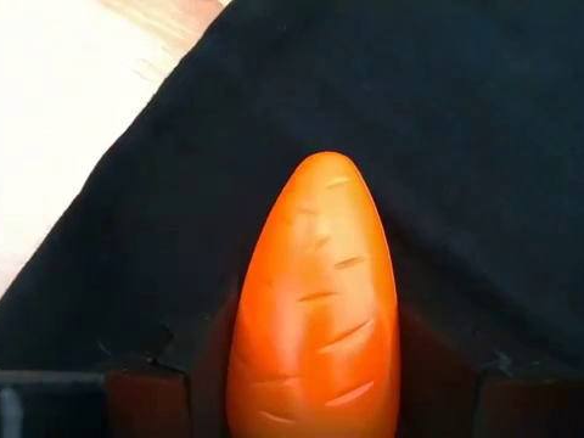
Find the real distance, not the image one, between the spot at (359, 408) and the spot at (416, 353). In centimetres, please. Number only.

1.7

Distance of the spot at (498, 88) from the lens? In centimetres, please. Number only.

11.0

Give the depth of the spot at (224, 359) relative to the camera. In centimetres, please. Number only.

8.7

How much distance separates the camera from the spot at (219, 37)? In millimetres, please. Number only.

112

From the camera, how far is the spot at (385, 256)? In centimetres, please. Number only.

9.0

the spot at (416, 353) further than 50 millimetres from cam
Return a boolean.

True

